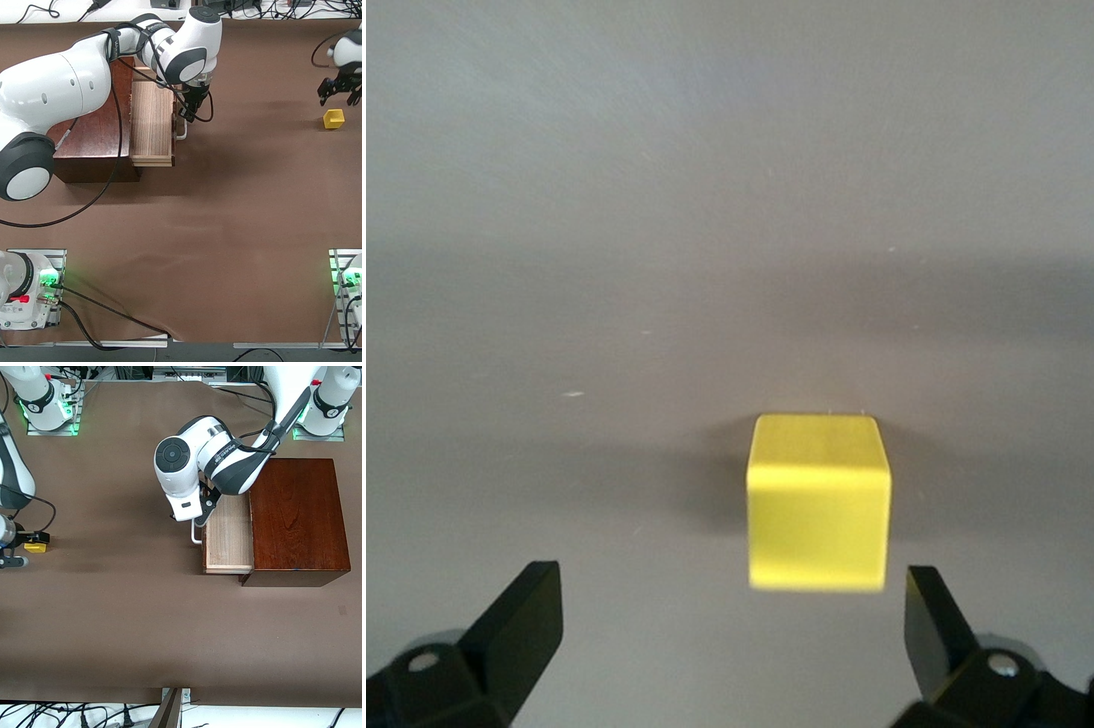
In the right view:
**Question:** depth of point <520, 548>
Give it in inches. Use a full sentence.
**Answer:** The estimated depth of point <520, 548> from the camera is 10.8in.

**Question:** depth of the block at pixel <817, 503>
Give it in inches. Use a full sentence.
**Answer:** The estimated depth of the block at pixel <817, 503> from the camera is 7.7in.

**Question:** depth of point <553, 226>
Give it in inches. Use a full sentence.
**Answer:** The estimated depth of point <553, 226> from the camera is 9.0in.

